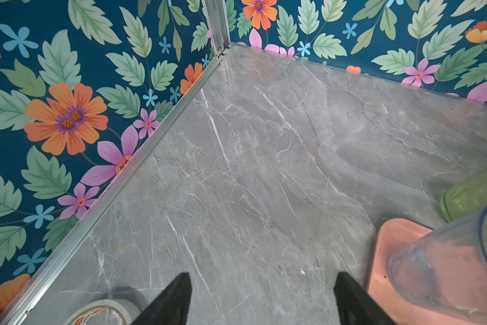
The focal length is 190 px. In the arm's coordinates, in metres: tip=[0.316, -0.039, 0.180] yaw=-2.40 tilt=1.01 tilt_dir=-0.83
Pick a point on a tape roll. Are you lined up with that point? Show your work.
Tape roll: pixel (86, 316)
Where the gripper would land if it went straight down: (262, 294)
Gap right in the image: about -0.205 m
Gap up in the image: about -0.020 m
Image right, in the arm's axes = (cos(yaw), sin(yaw)) = (cos(-2.40), sin(-2.40)) = (-0.737, -0.675)
Image up, in the arm's axes = (-sin(yaw), cos(yaw)) = (0.675, -0.737)
Move = gap right * image right + gap up * image up = -0.205 * (-0.737, -0.675) + (-0.020) * (0.675, -0.737) = (0.138, 0.153) m
New position = tip + move = (0.316, -0.039) + (0.138, 0.153) = (0.454, 0.114) m
Distance to move = sqrt(0.138^2 + 0.153^2) = 0.206 m
Lined up (within 0.02 m)? 0.206 >= 0.02, so no
